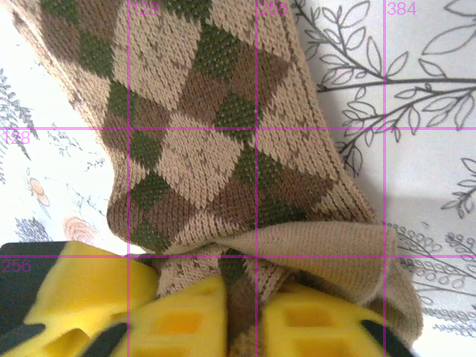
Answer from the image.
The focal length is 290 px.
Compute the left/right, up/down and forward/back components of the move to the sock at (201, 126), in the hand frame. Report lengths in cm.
1 centimeter left, 5 centimeters up and 1 centimeter forward

